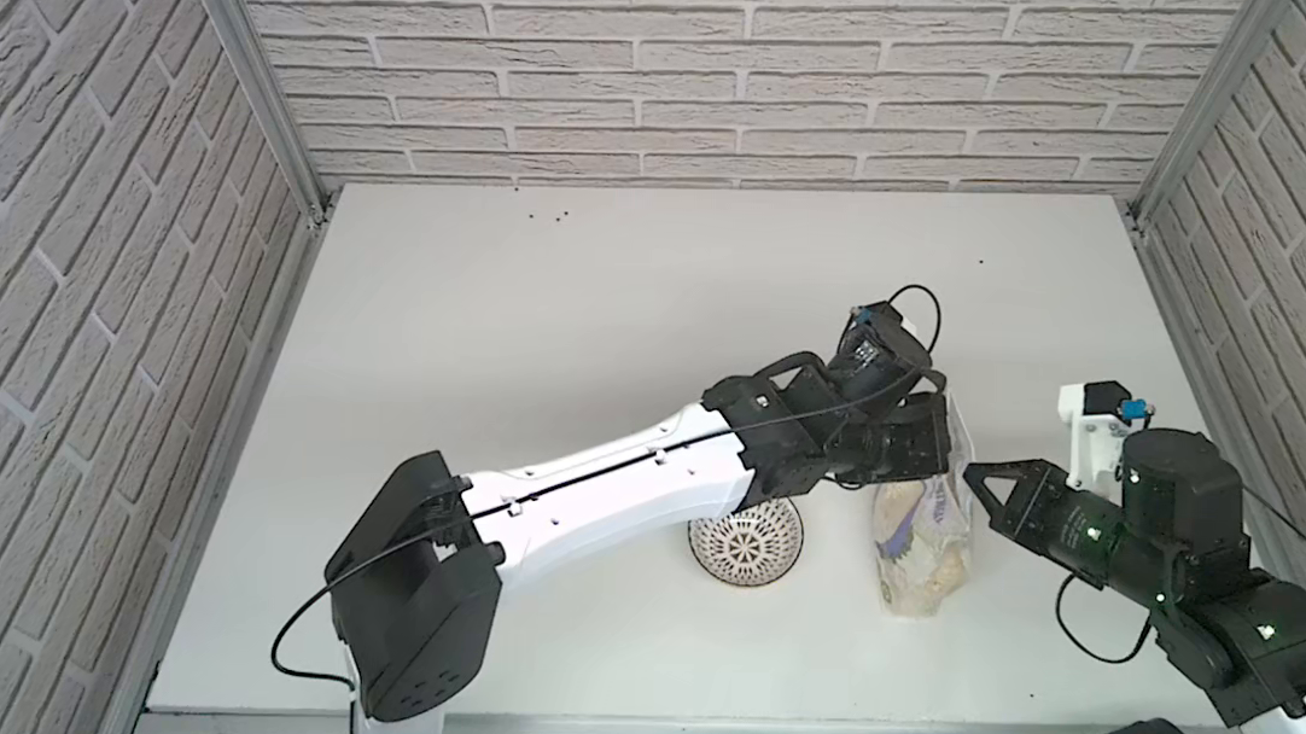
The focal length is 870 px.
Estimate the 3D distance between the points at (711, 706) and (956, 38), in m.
0.80
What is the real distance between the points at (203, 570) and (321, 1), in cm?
64.3
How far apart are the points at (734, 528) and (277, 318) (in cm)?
67.0
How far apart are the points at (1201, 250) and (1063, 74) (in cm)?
30.2
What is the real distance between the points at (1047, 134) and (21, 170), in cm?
113.6
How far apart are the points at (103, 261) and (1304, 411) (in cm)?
123.6
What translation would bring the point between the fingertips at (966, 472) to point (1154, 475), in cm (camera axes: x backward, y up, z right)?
19.8, 4.0, 5.8
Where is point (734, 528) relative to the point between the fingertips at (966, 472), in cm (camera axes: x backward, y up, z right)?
-15.0, -9.0, -19.3
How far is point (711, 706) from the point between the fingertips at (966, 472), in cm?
33.1
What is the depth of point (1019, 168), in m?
1.21
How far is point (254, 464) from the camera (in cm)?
97.4
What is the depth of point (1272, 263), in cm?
100.0
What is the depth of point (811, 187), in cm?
124.1
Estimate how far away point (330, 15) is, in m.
1.04
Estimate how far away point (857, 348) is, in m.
0.60
